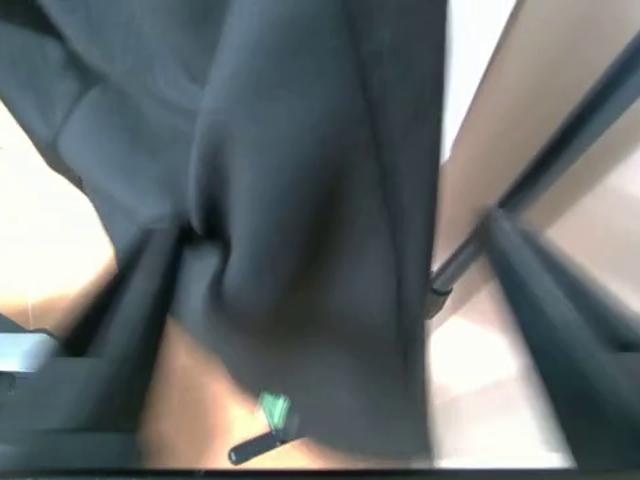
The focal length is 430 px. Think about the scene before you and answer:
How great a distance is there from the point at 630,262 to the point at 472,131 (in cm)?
24.4

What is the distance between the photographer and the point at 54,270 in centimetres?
122.7

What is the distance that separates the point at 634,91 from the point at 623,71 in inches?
0.43

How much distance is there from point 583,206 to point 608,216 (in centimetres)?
2.9

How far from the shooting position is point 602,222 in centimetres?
48.4

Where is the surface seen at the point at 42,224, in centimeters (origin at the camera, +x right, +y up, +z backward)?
(-86.9, 4.8, -129.5)

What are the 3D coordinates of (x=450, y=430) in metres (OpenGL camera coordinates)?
(0.308, -0.452, -1.028)

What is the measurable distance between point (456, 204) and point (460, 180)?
4.5cm

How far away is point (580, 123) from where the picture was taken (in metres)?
0.214

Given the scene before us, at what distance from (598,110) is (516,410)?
0.693 meters

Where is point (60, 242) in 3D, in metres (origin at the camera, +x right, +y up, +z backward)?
(-0.796, -0.006, -1.276)

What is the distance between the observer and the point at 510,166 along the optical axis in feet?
1.794

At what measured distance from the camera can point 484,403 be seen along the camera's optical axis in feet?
2.786

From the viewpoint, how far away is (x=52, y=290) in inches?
47.09

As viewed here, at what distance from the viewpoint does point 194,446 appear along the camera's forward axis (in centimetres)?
102.2

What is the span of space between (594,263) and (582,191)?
93mm

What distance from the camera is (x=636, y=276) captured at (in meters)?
0.470

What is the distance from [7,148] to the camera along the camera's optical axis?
140.8cm
